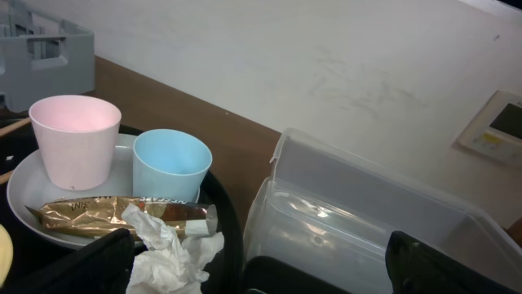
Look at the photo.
### State the lateral offset of the blue cup at (173, 156) with respect to the gripper tips. Answer in inches. Format: JSON Positive means right.
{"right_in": -3.9}

### Tell me the horizontal and vertical moves to align the end effector with the round black tray at (37, 252). Answer in inches. Format: JSON Positive means right and down.
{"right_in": -7.6, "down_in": 4.2}

### The foil wrapper at (82, 216) sideways from the fingers: how far (inches)? Format: JSON Use signs: + is right.
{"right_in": -6.5}

### In the photo, does the plate at (31, 190) appear to the left of the hand? Format: JSON
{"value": true}

### Estimate the distance from the camera to the round black tray at (37, 252). Answer in inches. Format: JSON
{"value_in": 9.0}

### how far in front of the tool tip is the blue cup at (173, 156), along the approach
Answer in inches. Format: JSON
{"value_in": 7.9}

